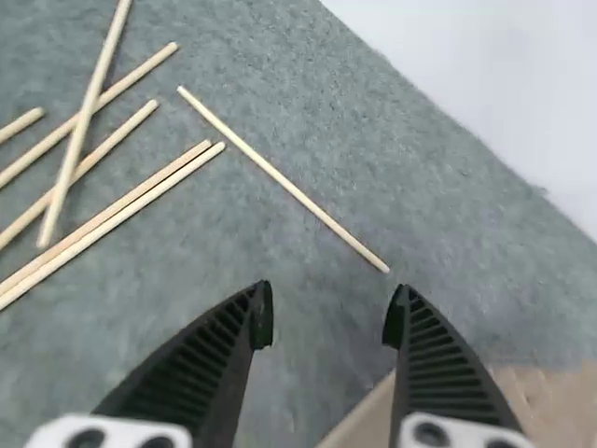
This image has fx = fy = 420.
Prompt: Give the 3D distance separating the single chopstick located at (281, 178) and the grey mat located at (141, 281).
1: 2.9 inches
2: 4.8 inches
3: 13.3 inches
4: 8.0 inches
Response: 2

Prompt: Which is the more distant of the single chopstick located at (281, 178) and the grey mat located at (141, 281)?
1: the grey mat
2: the single chopstick
Response: 2

Prompt: what's the real distance pixel (403, 258) to pixel (450, 312)
1: 2.3 inches
2: 10.6 inches
3: 22.7 inches
4: 4.9 inches
Response: 1

Prompt: quick q: pixel (120, 39) under 8.7 inches from the cam?
1: Yes
2: No
Response: 2

Prompt: Does pixel (403, 258) sit beyond the 23 inches mark from the camera?
1: Yes
2: No
Response: 2

Prompt: Along the camera's depth axis, how much farther is pixel (354, 48) than pixel (119, 148)?
1: 0.6 inches
2: 3.5 inches
3: 2.0 inches
4: 1.1 inches
Response: 2

Prompt: How far is pixel (277, 108) from where the picture was taken?
1: 13.3 inches
2: 22.9 inches
Response: 1

